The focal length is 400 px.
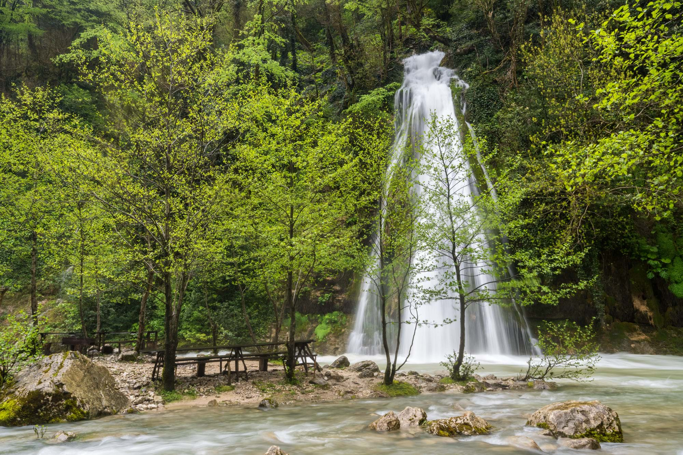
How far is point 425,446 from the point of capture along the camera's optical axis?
21.8ft

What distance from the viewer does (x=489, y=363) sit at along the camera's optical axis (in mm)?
15586

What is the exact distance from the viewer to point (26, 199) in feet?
53.1

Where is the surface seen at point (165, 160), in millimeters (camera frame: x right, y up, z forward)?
(-4739, 1802, 10883)

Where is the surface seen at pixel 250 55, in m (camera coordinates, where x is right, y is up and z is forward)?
(-5.03, 9.52, 22.33)

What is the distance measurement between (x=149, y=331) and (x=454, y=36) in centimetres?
2689

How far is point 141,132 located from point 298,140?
4.49 meters

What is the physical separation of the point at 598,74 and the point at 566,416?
14.1 m

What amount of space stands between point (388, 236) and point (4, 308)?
1051 inches

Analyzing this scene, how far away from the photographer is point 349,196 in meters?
12.2

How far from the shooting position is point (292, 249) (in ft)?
33.2

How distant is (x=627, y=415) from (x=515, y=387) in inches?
118

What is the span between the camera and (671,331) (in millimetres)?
17031

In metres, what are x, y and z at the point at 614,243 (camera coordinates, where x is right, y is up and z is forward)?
(11.98, -0.72, 17.77)

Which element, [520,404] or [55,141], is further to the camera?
[55,141]

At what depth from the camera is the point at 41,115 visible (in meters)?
19.3

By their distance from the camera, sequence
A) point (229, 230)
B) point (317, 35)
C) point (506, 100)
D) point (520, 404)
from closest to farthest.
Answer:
1. point (520, 404)
2. point (229, 230)
3. point (506, 100)
4. point (317, 35)

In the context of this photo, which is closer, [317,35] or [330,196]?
[330,196]

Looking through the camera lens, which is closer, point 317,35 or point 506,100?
point 506,100

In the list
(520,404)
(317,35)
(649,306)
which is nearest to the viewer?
(520,404)

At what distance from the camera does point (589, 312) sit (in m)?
17.7

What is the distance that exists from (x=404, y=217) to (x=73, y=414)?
9.32 metres

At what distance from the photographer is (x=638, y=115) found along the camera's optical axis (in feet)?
19.6
